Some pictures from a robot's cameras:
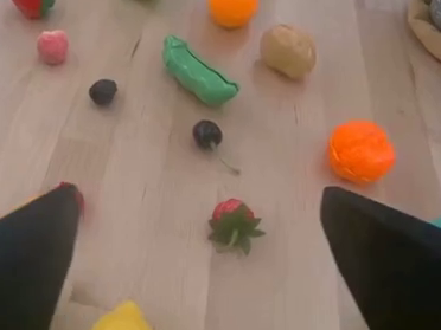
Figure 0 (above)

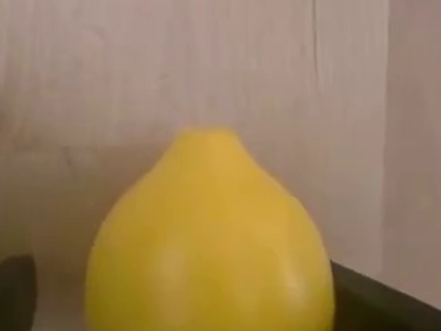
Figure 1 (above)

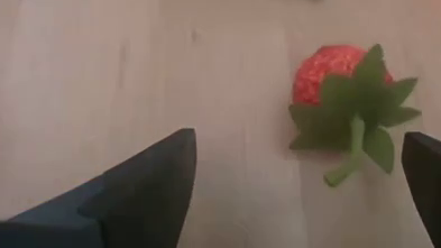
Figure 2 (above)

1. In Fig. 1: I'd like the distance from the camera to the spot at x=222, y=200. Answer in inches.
approx. 3.2 inches
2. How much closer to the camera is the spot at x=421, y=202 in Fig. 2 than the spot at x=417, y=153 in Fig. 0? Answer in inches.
11.3 inches
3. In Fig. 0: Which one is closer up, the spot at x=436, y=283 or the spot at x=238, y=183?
the spot at x=436, y=283
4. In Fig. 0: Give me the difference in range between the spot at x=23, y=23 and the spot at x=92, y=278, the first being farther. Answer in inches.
approx. 4.5 inches
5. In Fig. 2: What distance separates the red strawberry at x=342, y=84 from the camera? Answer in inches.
approx. 3.7 inches
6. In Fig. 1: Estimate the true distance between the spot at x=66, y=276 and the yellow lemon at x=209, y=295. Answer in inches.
approx. 1.6 inches
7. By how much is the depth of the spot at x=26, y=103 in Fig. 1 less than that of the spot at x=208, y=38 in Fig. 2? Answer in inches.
1.4 inches
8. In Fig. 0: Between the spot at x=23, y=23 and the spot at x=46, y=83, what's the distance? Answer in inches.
approx. 3.7 inches
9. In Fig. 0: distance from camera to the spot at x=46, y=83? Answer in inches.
approx. 13.6 inches
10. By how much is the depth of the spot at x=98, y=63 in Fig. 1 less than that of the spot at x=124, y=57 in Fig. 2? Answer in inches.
1.1 inches
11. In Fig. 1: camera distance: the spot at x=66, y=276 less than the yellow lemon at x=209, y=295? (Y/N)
N
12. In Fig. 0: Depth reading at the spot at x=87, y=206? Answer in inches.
approx. 11.5 inches
